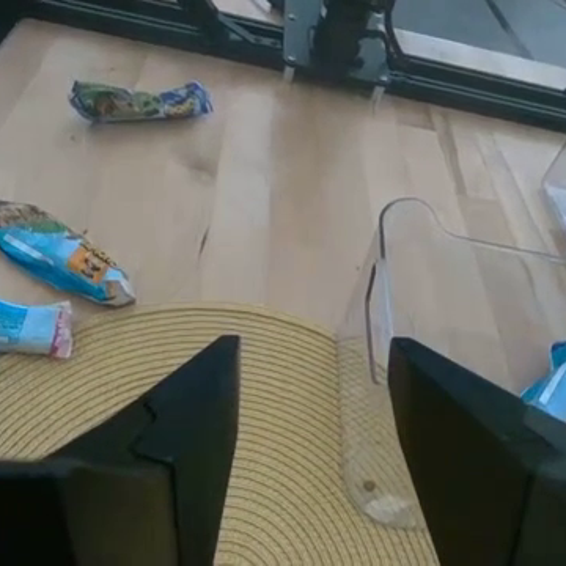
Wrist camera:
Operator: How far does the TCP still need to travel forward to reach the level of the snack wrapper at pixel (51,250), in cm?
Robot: 22.4 centimeters or so.
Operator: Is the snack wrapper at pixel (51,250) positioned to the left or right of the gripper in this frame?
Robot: Left.
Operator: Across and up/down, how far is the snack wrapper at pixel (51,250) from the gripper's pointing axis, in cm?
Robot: It's 15.3 centimeters to the left and 4.3 centimeters down in the gripper's frame.
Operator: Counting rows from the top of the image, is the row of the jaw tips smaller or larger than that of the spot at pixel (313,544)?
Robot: The row number is smaller for the jaw tips.
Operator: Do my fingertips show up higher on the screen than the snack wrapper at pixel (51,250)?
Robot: No.
